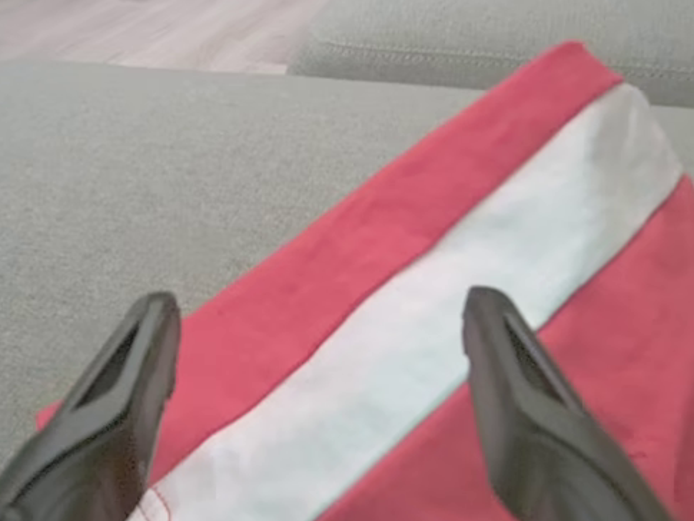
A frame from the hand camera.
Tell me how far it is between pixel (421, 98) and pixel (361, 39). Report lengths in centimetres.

24.0 cm

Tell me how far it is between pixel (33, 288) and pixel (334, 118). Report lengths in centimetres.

20.4 cm

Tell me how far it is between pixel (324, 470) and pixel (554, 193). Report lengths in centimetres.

8.8 cm

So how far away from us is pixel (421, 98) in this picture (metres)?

0.444 m

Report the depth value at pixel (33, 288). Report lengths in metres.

0.302 m

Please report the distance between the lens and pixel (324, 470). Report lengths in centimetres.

15.4 cm

